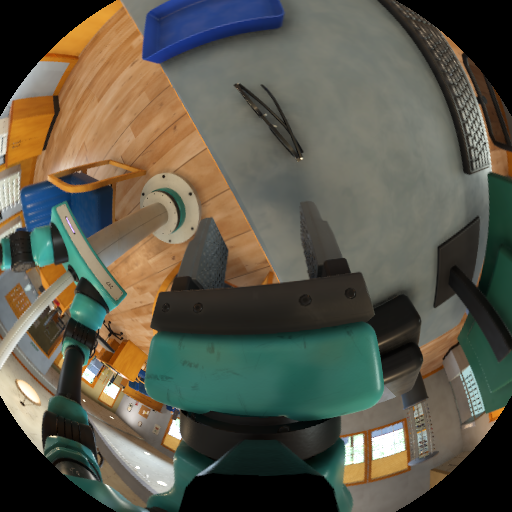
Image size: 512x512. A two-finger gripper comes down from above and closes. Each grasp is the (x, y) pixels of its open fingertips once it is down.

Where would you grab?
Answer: [[257, 128], [290, 111]]

